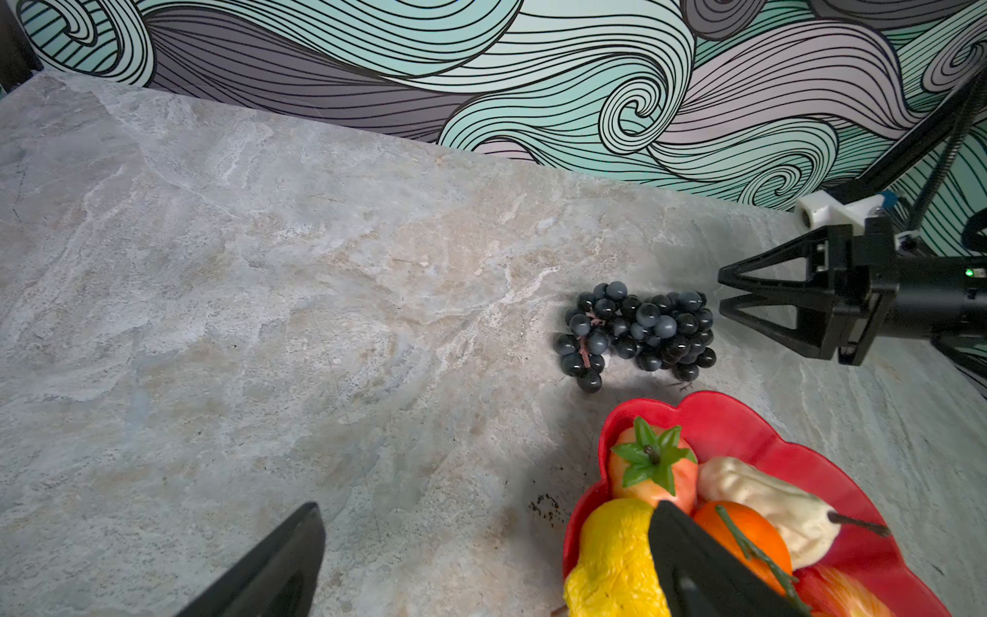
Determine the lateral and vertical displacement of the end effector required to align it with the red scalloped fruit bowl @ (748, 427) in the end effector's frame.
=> right by 20.0 cm / down by 10.3 cm
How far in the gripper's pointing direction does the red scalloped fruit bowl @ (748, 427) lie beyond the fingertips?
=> 13.7 cm
